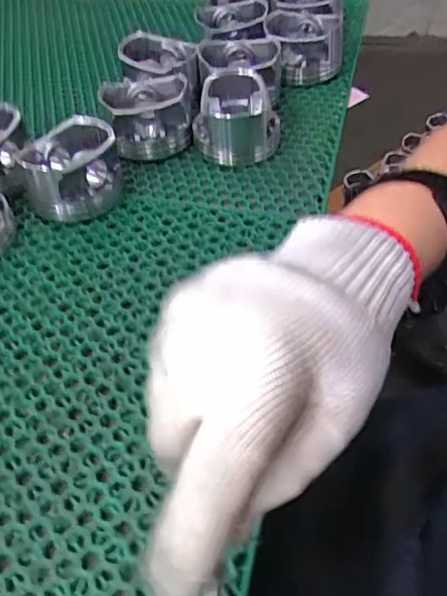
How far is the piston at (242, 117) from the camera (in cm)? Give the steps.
Edges: (235, 67), (235, 167)
Physical size ≈ 8.7 cm
Size in pixels = 167 - 67 = 100 px
Focal length ≈ 530 px
Distance = focal length × physical size / size in pixels = 530 × 8.7 / 100 = 46.1 cm
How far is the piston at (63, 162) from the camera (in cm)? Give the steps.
Edges: (75, 114), (75, 223)
Physical size ≈ 8.6 cm
Size in pixels = 223 - 114 = 109 px
Distance = focal length × physical size / size in pixels = 530 × 8.6 / 109 = 41.8 cm
